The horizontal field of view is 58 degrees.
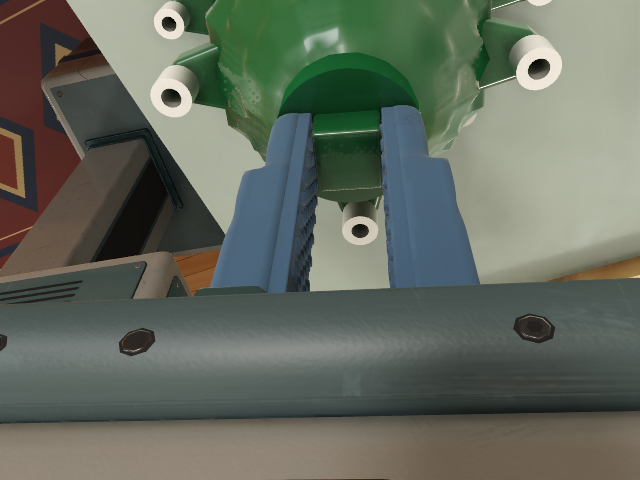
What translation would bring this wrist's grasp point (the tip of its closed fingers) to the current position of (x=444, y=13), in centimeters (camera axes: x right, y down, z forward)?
(3.0, -4.1, 1.2)

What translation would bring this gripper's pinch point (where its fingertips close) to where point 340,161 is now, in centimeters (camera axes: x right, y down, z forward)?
(-0.3, 0.7, -0.9)

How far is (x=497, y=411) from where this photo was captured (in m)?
0.064

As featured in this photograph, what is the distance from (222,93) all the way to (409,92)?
0.083 meters

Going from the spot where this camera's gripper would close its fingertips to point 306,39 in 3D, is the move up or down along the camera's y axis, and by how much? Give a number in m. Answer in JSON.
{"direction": "up", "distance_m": 0.029}

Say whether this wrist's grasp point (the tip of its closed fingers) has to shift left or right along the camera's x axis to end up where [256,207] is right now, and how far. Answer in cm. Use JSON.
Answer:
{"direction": "left", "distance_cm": 2.1}

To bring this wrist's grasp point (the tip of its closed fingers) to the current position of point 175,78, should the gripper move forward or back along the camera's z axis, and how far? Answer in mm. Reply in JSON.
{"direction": "forward", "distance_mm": 35}

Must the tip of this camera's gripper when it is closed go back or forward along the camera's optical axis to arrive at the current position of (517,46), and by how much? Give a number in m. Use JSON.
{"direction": "forward", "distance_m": 0.031}

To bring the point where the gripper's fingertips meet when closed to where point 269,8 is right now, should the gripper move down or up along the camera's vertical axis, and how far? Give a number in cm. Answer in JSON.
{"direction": "up", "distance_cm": 4.2}

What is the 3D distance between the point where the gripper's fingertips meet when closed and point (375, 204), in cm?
7.9

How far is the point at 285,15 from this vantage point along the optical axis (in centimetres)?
16.8

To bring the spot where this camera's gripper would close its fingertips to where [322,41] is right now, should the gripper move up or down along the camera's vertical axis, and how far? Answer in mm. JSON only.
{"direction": "up", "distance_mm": 28}

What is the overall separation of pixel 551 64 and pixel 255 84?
9.6cm

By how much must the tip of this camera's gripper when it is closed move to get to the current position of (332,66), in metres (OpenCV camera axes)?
(-0.005, -0.018, -0.009)

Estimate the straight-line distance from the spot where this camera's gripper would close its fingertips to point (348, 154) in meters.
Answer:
0.011

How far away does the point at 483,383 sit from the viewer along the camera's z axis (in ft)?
0.212

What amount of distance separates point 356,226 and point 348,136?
0.094m

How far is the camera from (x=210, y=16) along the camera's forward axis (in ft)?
0.651

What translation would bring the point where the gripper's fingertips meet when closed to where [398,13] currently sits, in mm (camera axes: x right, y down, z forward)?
(14, -37, 3)

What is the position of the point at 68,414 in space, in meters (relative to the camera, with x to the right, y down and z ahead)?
(-0.030, 0.021, 0.068)
